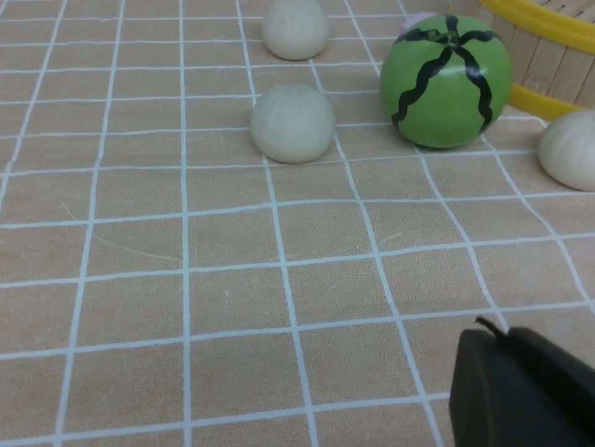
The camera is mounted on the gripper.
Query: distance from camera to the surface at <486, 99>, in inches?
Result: about 12.2 inches
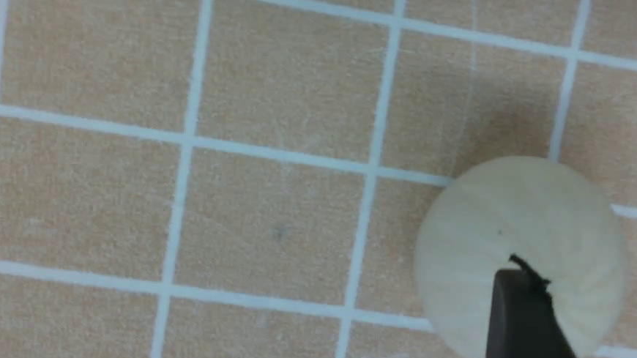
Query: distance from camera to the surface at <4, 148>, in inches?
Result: about 6.8 inches
